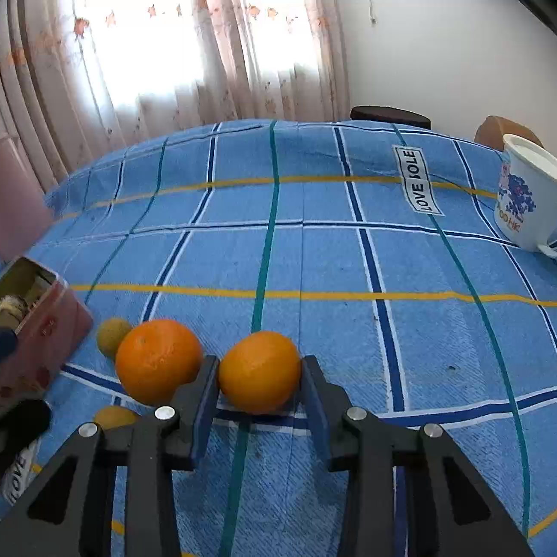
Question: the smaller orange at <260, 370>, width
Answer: approx. 4 cm

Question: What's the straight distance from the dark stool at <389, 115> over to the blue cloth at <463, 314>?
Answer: approx. 190 cm

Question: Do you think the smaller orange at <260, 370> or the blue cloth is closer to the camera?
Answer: the smaller orange

